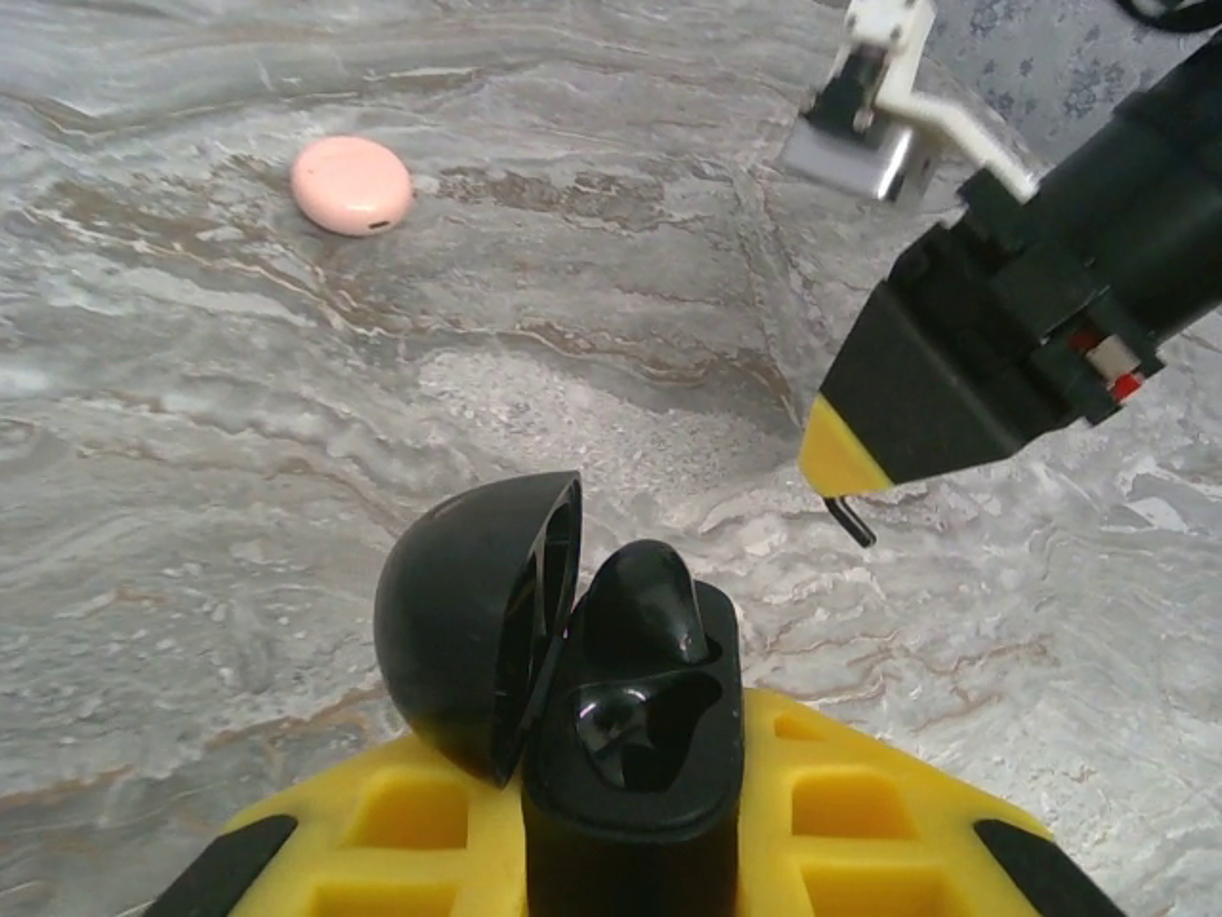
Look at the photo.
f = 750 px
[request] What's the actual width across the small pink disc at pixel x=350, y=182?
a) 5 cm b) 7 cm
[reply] a) 5 cm
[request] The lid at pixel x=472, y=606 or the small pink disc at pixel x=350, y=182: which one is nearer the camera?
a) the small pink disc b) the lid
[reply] b) the lid
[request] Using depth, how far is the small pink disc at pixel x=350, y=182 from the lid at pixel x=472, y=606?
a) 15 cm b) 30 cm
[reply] b) 30 cm
